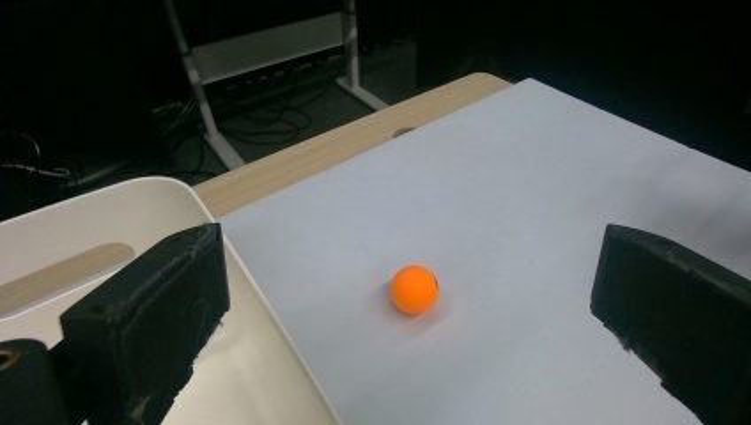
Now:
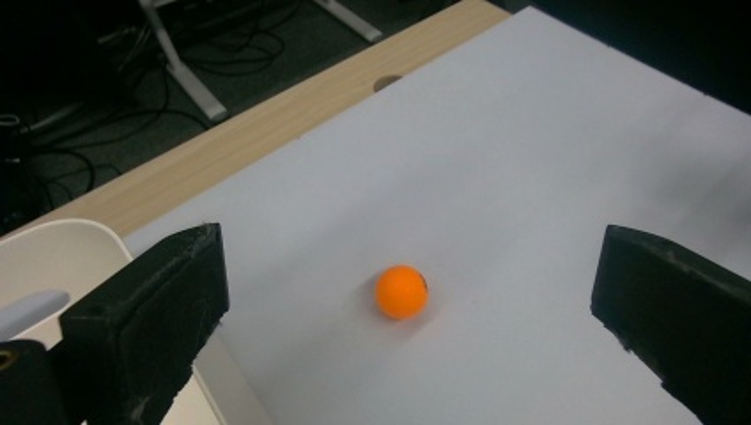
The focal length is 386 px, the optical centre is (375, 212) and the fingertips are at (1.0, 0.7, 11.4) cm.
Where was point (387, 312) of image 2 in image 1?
[401, 308]
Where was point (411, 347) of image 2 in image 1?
[424, 343]
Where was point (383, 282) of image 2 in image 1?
[398, 280]
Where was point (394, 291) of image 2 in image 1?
[408, 287]
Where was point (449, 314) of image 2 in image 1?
[459, 315]
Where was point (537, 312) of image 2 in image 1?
[541, 315]
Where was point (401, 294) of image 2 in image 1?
[414, 290]
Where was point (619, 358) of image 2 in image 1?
[620, 360]
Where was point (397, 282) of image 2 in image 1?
[411, 279]
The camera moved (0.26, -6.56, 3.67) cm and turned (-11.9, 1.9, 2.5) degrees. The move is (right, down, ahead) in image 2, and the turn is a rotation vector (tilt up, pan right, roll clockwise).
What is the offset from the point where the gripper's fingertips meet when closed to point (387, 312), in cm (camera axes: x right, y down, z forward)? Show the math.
In image 1: (401, 308)
Lens distortion: small
Without the rotation = (401, 308) rotated by (11.9, -1.9, -2.5) degrees = (390, 225)
Disparity in y = 225 - 312 = -87 px
Pixels from centre = 225 - 212 = 13 px
Depth = (focal length · move down - pixels from centre · move ahead) / disparity = (386 · (-6.56) - 13 · 3.67) / (-87) = (-2532.16 - 47.71) / (-87) = -2579.87 / (-87) = 29.7 cm
Right of the camera = (x - centre x) · depth / focal length = (387 - 375) · 29.7 / 386 = 0.9 cm
Down from the camera = (y - centre y) · depth / focal length = (312 - 212) · 29.7 / 386 = 7.7 cm
Offset = (right, down, depth) - fingertips = (0.9, 7.7, 29.7) - (1.0, 0.7, 11.4) = (-0.1, 7.0, 18.3) cm
Would closing now pinch that exact spot? no
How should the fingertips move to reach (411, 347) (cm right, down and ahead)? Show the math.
In image 1: (424, 343)
Lens distortion: small
Without the rotation = (424, 343) rotated by (11.9, -1.9, -2.5) degrees = (413, 256)
Disparity in y = 256 - 347 = -91 px
Pixels from centre = 256 - 212 = 44 px
Depth = (focal length · move down - pixels from centre · move ahead) / disparity = (386 · (-6.56) - 44 · 3.67) / (-91) = (-2532.16 - 161.48) / (-91) = -2693.64 / (-91) = 29.6 cm
Right of the camera = (x - centre x) · depth / focal length = (411 - 375) · 29.6 / 386 = 2.8 cm
Down from the camera = (y - centre y) · depth / focal length = (347 - 212) · 29.6 / 386 = 10.4 cm
Offset = (right, down, depth) - fingertips = (2.8, 10.4, 29.6) - (1.0, 0.7, 11.4) = (1.8, 9.7, 18.2) cm
Would closing now pinch that exact spot? no
